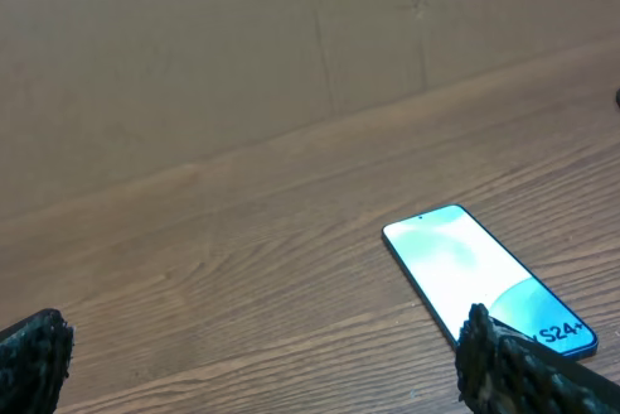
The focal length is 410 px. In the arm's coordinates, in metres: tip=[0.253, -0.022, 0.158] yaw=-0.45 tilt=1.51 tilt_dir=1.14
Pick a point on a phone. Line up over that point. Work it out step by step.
Phone: pixel (464, 270)
Where the gripper would land: below the picture
Gap right in the picture ≈ 0.108 m
Gap up in the picture ≈ 0.164 m
Picture right, in the arm's axes = (cos(yaw), sin(yaw)) = (cos(-0.45), sin(-0.45)) = (0.900, -0.435)
Picture up, in the arm's axes = (-sin(yaw), cos(yaw)) = (0.435, 0.900)
Move = gap right × picture right + gap up × picture up = 0.108 × (0.900, -0.435) + 0.164 × (0.435, 0.900) = (0.169, 0.101) m
New position = tip + move = (0.253, -0.022) + (0.169, 0.101) = (0.422, 0.079) m
Length of the move = √(0.169² + 0.101²) = 0.197 m
Lined up before moving (within 0.02 m)? 0.197 ≥ 0.02, so no
